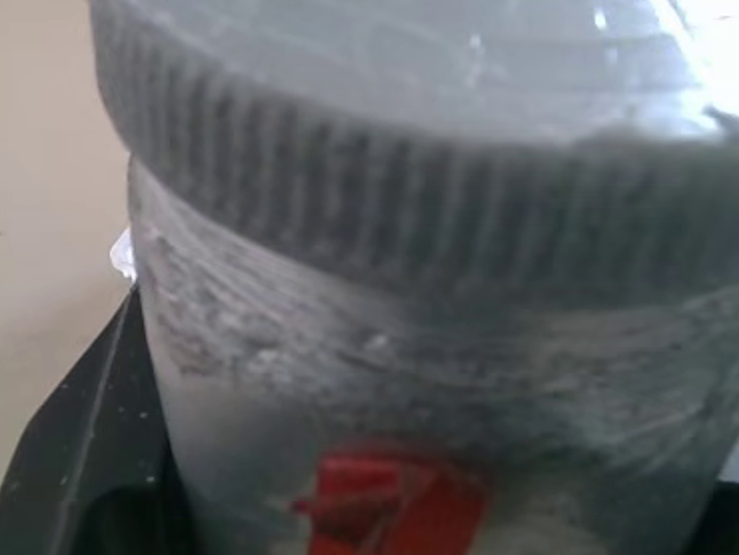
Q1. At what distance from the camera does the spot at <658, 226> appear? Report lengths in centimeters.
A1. The depth is 5.0 cm.

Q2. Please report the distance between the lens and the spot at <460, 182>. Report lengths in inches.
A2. Its depth is about 1.9 in.

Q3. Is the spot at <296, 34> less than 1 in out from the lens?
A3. No

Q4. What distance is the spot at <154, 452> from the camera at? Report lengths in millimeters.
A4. 61 mm or so.

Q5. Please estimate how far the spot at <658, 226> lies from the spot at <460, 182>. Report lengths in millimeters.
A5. I'd say 13 mm.

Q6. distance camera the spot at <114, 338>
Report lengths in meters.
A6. I'd say 0.073 m.

